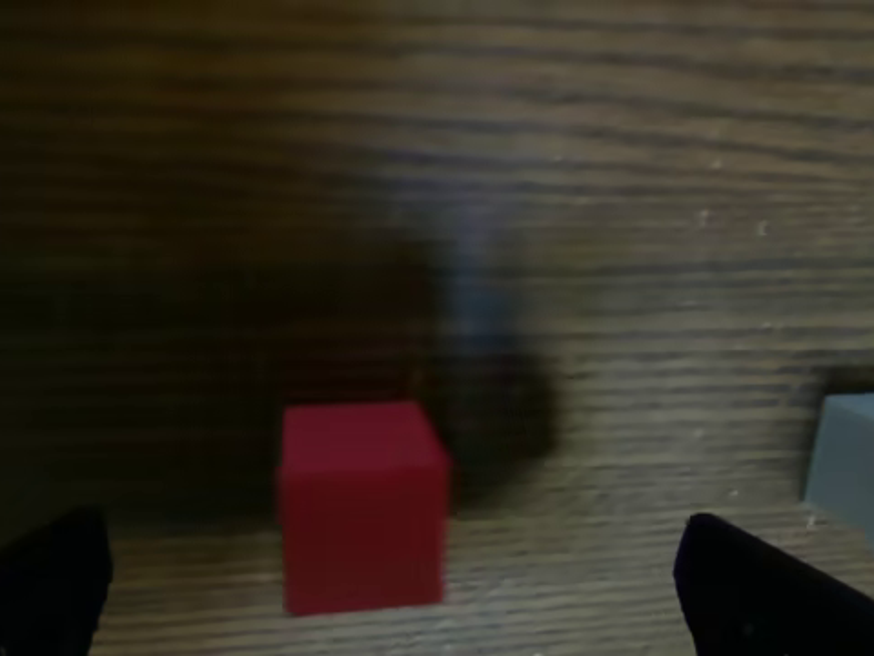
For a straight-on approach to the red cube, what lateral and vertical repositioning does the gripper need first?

left: 4 millimetres, up: 12 millimetres

